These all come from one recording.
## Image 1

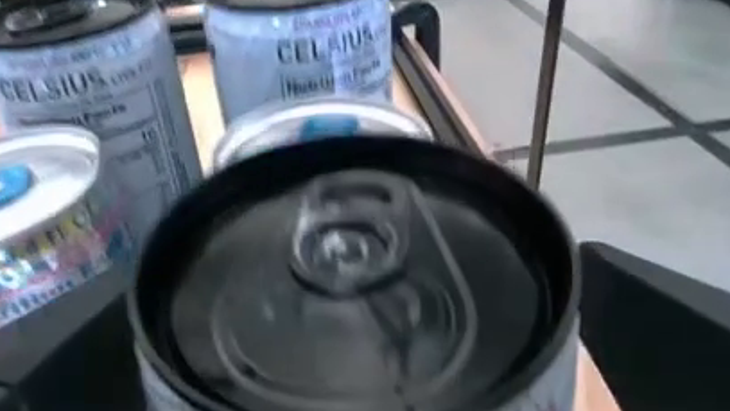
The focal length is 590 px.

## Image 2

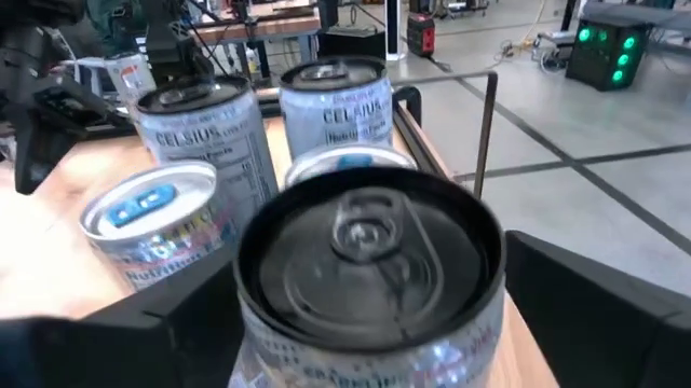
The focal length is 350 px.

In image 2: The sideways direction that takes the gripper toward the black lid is left.
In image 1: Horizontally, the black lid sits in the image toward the left.
